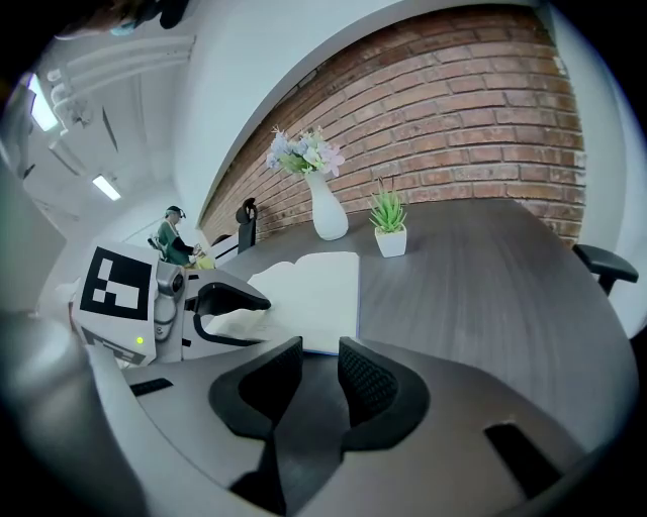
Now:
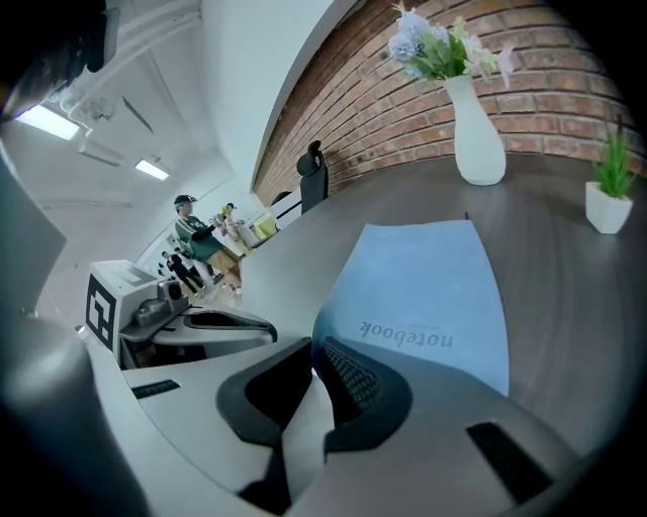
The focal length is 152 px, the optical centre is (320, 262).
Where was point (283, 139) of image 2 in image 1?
[229, 189]
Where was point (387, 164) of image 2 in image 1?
[301, 220]
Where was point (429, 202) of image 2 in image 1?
[293, 254]
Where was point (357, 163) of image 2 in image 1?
[282, 217]
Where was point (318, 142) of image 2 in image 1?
[253, 199]
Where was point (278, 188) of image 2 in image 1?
[221, 229]
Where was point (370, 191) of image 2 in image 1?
[276, 244]
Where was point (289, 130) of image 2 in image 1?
[234, 182]
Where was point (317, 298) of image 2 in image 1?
hidden
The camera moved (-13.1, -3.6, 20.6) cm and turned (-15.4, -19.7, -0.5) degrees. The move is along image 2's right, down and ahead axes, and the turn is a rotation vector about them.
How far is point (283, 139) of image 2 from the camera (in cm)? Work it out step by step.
Same point in image 1: (229, 189)
Lens distortion: too large to triangulate
Depth by eye ≈ 113.5 cm
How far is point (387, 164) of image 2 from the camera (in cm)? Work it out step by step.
Same point in image 1: (301, 220)
Lens distortion: too large to triangulate
Depth by eye ≈ 63.8 cm
